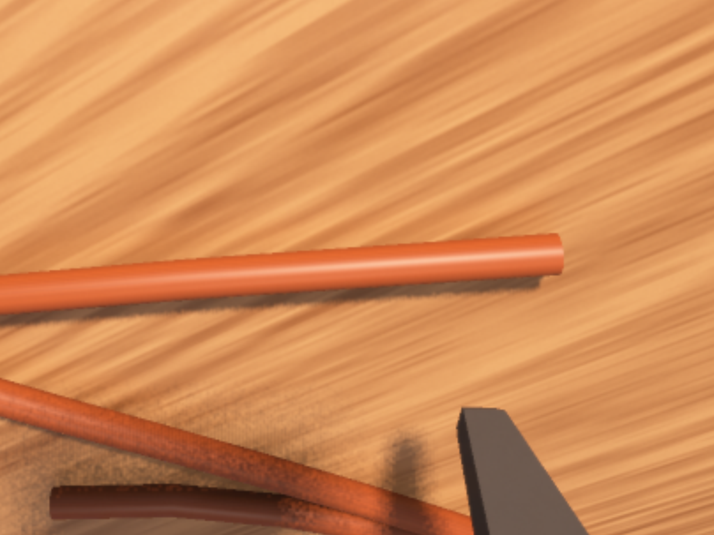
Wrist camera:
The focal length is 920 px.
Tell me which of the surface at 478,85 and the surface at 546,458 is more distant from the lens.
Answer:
The surface at 546,458
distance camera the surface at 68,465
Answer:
Around 18.6 centimetres
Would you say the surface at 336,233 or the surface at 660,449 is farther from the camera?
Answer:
The surface at 660,449
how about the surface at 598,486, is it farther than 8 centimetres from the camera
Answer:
Yes
